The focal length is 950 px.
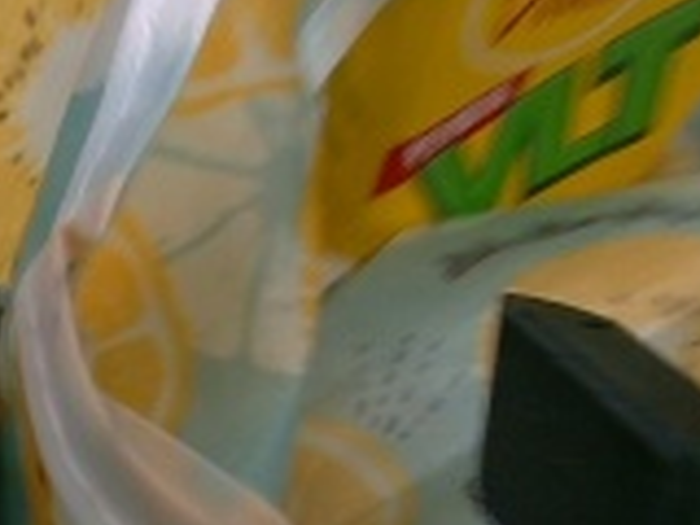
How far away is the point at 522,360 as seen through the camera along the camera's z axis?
0.338 feet

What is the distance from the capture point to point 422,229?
0.177 meters

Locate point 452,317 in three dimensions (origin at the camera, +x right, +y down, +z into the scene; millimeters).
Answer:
(17, 10, 175)

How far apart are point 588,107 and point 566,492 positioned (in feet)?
0.300

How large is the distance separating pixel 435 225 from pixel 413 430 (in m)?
0.038

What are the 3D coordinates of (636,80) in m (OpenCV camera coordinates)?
(0.046, -0.029, 0.170)

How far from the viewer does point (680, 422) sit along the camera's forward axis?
0.085m

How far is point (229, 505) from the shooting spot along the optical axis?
7.9cm

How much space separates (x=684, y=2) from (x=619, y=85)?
1.6 cm

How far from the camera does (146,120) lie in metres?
0.090

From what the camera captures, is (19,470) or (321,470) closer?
(19,470)

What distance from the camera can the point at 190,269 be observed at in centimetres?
9.1

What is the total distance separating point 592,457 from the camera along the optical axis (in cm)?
9.0

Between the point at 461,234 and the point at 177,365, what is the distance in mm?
99

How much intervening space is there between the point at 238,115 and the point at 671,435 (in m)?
0.048

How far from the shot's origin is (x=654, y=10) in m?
0.157

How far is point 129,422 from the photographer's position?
0.263 ft

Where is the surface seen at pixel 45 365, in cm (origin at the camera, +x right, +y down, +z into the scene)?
(-2.7, 0.9, 8.1)

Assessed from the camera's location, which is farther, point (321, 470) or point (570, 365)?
point (321, 470)
